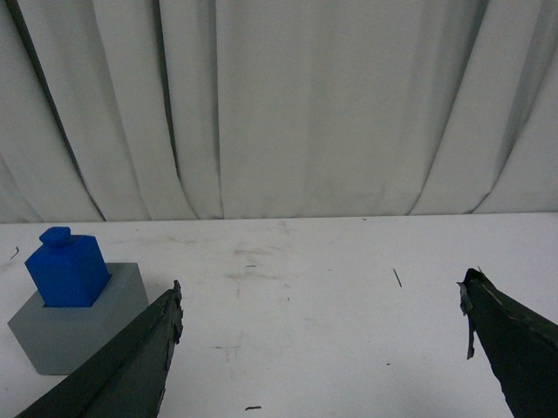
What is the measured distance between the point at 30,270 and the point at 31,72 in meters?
0.307

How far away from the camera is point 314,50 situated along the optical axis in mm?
451

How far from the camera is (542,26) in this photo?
1.474ft

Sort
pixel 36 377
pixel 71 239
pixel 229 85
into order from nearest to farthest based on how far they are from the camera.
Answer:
pixel 71 239, pixel 36 377, pixel 229 85

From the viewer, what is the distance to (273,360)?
37.6 cm

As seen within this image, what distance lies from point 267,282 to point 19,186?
1.452 ft

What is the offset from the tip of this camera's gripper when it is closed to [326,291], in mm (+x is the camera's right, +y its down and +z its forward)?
(55, 83, 368)

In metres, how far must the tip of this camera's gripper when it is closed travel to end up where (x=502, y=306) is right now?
0.049

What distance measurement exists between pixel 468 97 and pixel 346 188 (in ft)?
0.726

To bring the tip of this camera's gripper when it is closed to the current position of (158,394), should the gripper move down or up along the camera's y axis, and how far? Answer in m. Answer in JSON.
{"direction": "down", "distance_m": 0.023}

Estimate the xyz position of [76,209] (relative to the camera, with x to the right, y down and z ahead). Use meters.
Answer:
(-0.357, -0.006, 0.605)

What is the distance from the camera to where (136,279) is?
39.5 centimetres

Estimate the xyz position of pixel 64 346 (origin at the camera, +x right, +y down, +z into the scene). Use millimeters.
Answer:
(-210, 130, 336)

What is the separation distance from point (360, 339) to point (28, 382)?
35.6cm

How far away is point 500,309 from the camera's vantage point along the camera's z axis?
0.083m

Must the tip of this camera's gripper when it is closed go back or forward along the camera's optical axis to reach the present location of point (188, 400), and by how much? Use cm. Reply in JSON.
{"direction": "forward", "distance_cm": 23.7}

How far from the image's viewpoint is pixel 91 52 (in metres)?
0.451

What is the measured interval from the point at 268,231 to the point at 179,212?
0.528 feet

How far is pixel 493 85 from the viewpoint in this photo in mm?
480

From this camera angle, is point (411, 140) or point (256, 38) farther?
point (411, 140)

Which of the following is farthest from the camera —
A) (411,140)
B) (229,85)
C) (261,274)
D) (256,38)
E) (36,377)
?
(411,140)

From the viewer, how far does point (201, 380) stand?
0.355 metres

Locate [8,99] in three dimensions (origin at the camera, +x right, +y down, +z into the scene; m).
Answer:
(-0.372, -0.156, 0.472)

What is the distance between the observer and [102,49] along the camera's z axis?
1.477 feet

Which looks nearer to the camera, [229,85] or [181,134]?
[229,85]

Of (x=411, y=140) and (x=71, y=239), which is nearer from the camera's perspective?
(x=71, y=239)

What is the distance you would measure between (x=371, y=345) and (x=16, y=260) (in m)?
0.539
